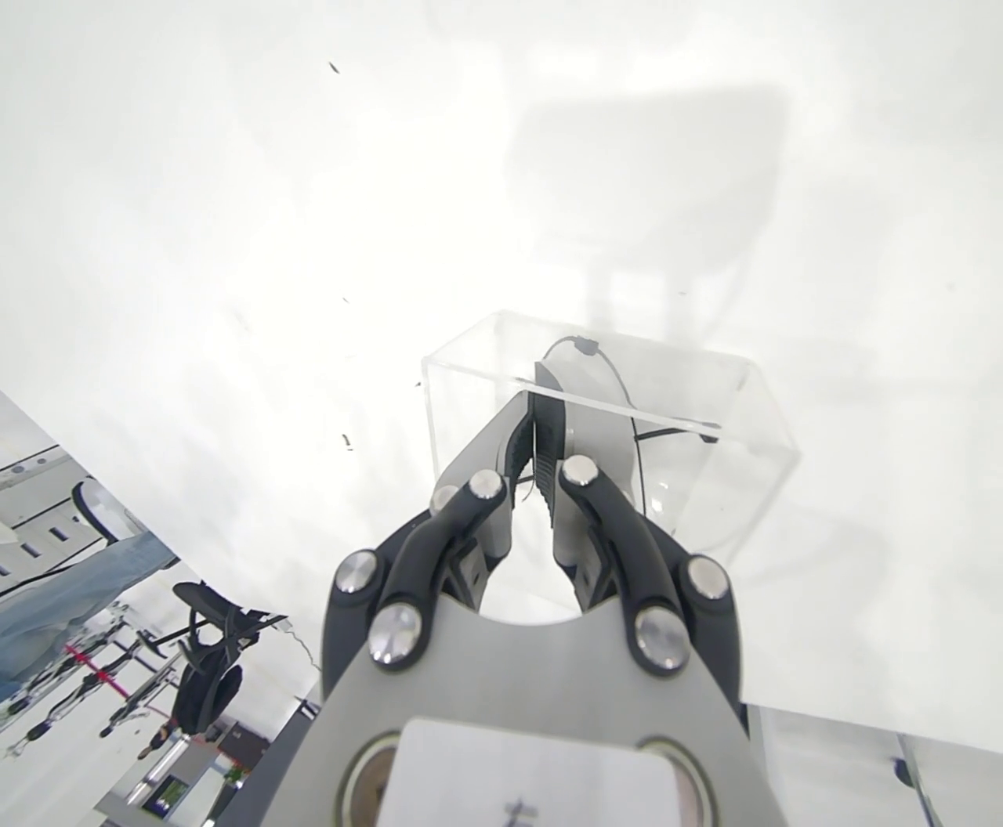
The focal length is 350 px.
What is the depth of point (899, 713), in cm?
15.4
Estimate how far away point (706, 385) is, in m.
0.111
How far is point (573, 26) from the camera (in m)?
0.084
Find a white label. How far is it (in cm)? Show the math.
Position in the image: (454, 774)
Edges: (392, 772), (673, 772)
Apparent size = 673 - 392 = 281 px
Physical size ~ 3.5 cm
Depth = focal length * physical size / apparent size = 350 * 3.5 / 281 = 4.4 cm
